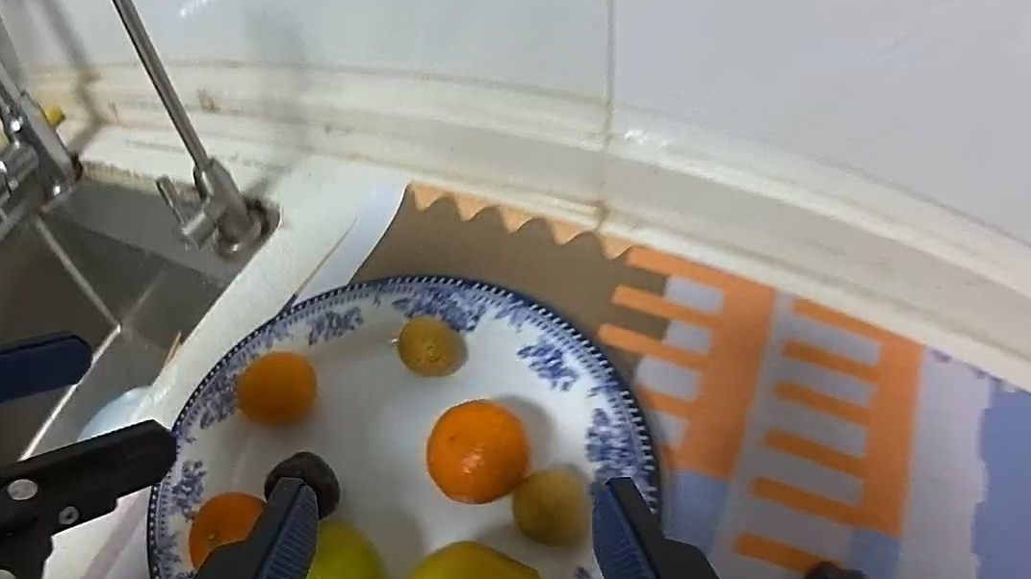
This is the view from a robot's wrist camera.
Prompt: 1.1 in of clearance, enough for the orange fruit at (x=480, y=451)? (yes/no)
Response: no

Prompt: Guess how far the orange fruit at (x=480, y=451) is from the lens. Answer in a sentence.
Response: I'd estimate 8.3 in.

